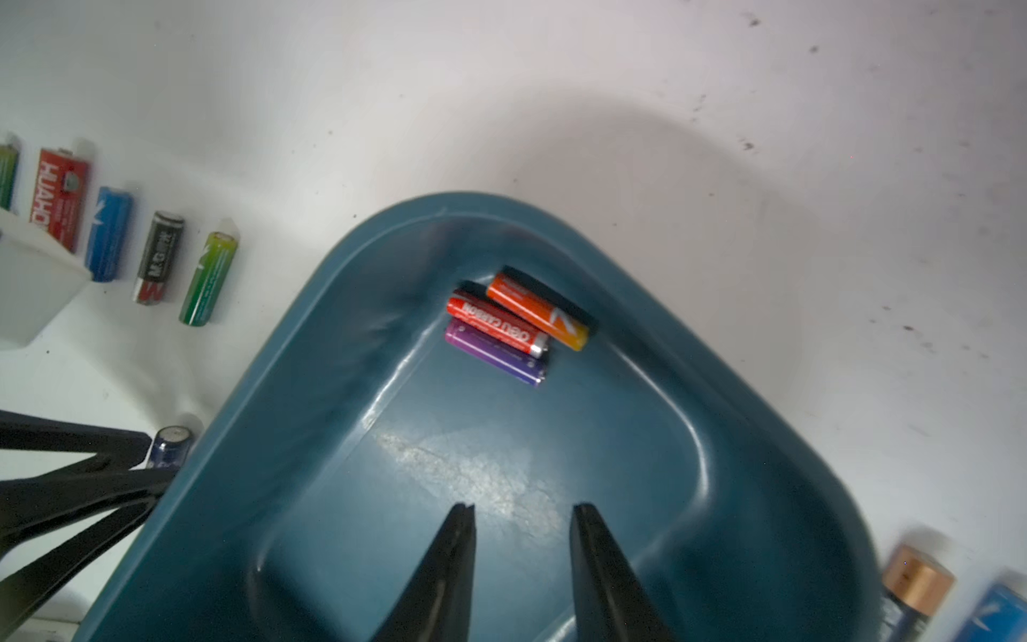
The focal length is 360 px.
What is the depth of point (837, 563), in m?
0.09
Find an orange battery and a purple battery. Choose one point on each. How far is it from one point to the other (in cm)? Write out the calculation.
Orange battery: at (522, 302), depth ≈ 14.0 cm
Purple battery: at (465, 337), depth ≈ 14.5 cm
Gap in the image plane ≈ 2.6 cm
Depth gap = 14.5 - 14.0 = 0.5 cm
Distance = sqrt(gap in the image plane^2 + depth gap^2) = sqrt(2.6^2 + 0.5^2) = 2.6 cm
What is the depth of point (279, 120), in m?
0.15
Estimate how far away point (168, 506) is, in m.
0.11
